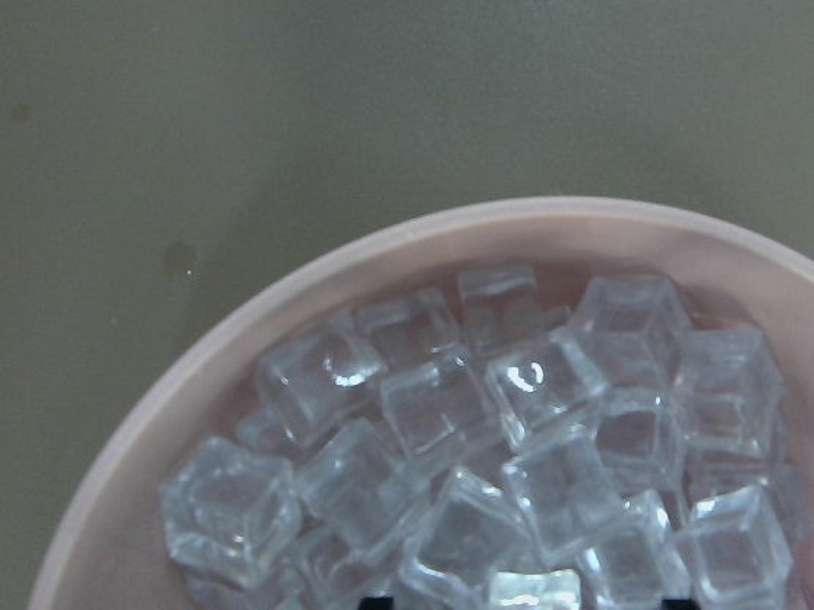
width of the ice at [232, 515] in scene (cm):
3.2
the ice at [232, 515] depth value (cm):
15.4
